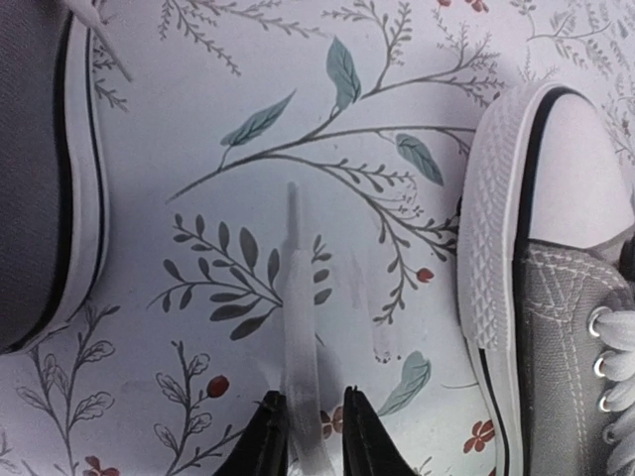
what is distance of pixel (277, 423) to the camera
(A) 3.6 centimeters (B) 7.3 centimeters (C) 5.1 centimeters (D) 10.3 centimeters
(B)
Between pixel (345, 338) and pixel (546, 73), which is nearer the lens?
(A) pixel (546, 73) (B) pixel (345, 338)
(B)
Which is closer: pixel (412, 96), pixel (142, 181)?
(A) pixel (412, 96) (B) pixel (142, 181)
(B)
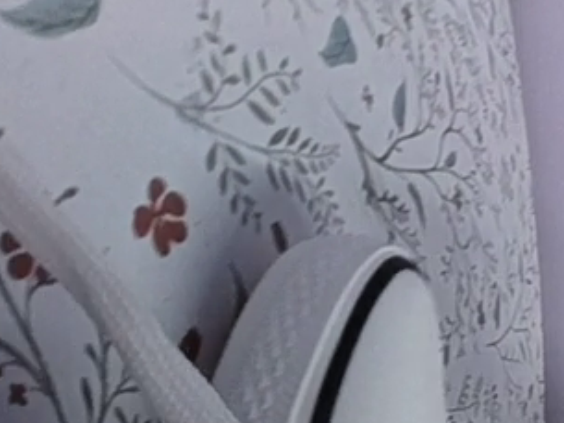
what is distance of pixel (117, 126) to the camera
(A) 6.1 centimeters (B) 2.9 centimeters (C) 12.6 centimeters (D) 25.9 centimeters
(C)
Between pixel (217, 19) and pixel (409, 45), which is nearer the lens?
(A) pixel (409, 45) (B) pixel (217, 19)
(B)
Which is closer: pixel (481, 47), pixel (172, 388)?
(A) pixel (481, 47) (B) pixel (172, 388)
(B)
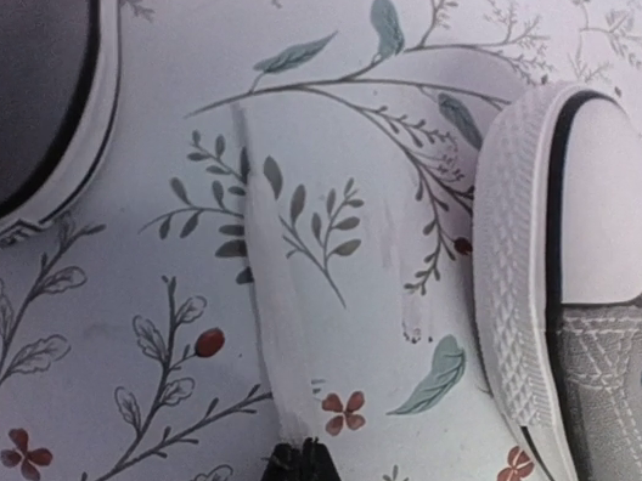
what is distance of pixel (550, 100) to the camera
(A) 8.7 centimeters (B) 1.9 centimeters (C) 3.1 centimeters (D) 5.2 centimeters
(A)
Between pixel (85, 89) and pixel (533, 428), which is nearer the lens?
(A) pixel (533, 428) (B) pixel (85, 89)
(B)
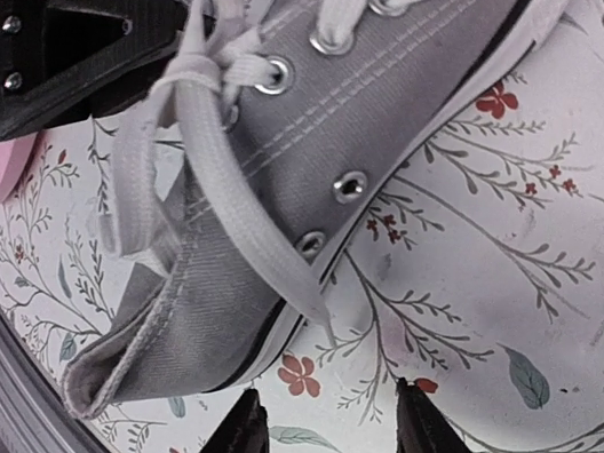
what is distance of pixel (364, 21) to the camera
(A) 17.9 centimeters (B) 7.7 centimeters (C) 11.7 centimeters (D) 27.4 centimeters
(B)
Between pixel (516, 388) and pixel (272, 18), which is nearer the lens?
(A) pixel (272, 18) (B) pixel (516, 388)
(A)
